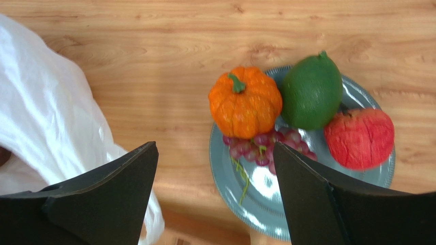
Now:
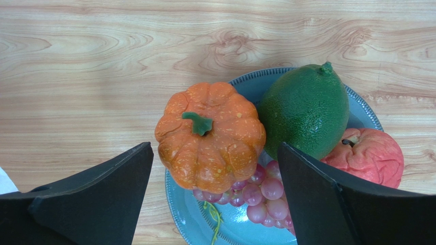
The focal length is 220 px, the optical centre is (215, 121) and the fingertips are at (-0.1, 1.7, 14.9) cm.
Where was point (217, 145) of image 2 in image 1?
[248, 98]
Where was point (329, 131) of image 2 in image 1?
[326, 96]
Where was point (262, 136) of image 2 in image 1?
[278, 98]
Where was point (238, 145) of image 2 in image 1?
[261, 98]
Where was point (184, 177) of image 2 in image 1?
[225, 118]
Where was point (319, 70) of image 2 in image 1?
[318, 56]
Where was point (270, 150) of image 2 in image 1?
[285, 116]
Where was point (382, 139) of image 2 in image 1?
[375, 111]
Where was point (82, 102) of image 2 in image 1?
[160, 88]
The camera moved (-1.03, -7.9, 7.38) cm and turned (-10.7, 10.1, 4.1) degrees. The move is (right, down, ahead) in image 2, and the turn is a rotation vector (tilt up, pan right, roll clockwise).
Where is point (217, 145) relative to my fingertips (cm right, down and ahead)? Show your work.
In image 1: (248, 98)
Lens distortion: small
Corrected for the turn = (248, 98) rotated by (10.7, -10.1, -4.1) degrees = (206, 55)
Shift in y = 55 - 145 = -90 px
Pixels from centre = 55 - 121 = -66 px
Depth = (focal length * move down - pixels from centre * move ahead) / shift = (220 * (-7.9) - (-66) * 7.38) / (-90) = (-1738 - (-487.08)) / (-90) = -1250.92 / (-90) = 13.9 cm
Right of the camera = (x - centre x) * depth / focal length = (217 - 215) * 13.9 / 220 = 0.1 cm
Down from the camera = (y - centre y) * depth / focal length = (145 - 121) * 13.9 / 220 = 1.5 cm
Offset = (right, down, depth) - fingertips = (0.1, 1.5, 13.9) - (-0.1, 1.7, 14.9) = (0.2, -0.2, -1.0) cm
Between the fingers? yes
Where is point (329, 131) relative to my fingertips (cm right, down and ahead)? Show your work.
In image 1: (326, 96)
Lens distortion: small
Corrected for the turn = (326, 96) rotated by (10.7, -10.1, -4.1) degrees = (281, 50)
Shift in y = 50 - 131 = -81 px
Pixels from centre = 50 - 121 = -71 px
Depth = (focal length * move down - pixels from centre * move ahead) / shift = (220 * (-7.9) - (-71) * 7.38) / (-81) = (-1738 - (-523.98)) / (-81) = -1214.02 / (-81) = 15.0 cm
Right of the camera = (x - centre x) * depth / focal length = (329 - 215) * 15.0 / 220 = 7.8 cm
Down from the camera = (y - centre y) * depth / focal length = (131 - 121) * 15.0 / 220 = 0.7 cm
Offset = (right, down, depth) - fingertips = (7.8, 0.7, 15.0) - (-0.1, 1.7, 14.9) = (7.9, -1.0, 0.1) cm
Between the fingers? no
